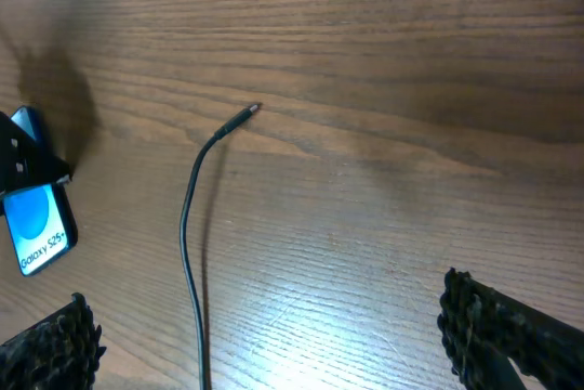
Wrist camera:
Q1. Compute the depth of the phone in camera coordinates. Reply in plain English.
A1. The camera's distance to the phone comes out to 31.9 centimetres.

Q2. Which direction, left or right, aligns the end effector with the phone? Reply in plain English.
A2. With the gripper as reference, the phone sits to the left.

